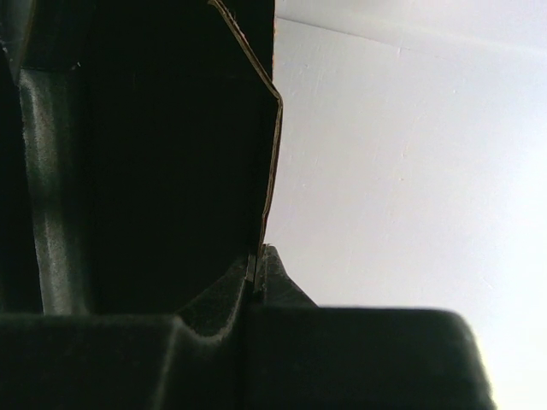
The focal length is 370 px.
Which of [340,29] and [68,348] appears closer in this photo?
[68,348]

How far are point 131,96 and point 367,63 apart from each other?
1.751 ft

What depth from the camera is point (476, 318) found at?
66.4 centimetres

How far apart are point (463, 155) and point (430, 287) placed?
23.7 cm

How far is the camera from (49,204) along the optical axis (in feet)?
0.491

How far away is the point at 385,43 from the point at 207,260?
557mm

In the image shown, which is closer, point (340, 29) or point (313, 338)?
point (313, 338)

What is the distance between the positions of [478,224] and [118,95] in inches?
25.36

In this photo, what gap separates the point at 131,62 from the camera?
13.6 cm

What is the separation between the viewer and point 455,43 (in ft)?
1.917

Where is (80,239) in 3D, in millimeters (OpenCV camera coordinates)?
(-84, 15, 162)

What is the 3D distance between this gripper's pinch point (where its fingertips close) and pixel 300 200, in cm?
49.6

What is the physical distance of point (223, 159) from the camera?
0.140m

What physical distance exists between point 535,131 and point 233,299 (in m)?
0.686

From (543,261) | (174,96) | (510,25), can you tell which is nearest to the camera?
(174,96)

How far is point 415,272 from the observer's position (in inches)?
25.77

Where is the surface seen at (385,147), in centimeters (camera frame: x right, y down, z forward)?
(18.7, -9.6, 61.9)

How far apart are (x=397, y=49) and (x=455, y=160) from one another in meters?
0.205

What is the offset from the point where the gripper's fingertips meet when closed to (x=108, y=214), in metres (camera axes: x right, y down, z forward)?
(-0.064, -0.015, 0.010)

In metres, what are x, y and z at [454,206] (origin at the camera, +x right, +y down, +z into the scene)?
(0.310, 0.002, 0.629)

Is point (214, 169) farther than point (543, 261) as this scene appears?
No

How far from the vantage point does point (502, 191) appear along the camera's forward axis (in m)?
0.618

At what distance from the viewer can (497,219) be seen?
24.71 inches

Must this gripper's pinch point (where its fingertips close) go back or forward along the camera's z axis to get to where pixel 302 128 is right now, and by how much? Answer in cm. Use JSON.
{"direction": "forward", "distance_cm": 47.0}

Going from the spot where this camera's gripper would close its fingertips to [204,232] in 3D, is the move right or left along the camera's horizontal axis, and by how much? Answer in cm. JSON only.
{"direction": "left", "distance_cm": 2.2}

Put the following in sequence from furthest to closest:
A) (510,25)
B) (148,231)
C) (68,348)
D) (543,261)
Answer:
1. (543,261)
2. (510,25)
3. (148,231)
4. (68,348)

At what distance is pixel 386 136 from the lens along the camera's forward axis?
61.5 cm
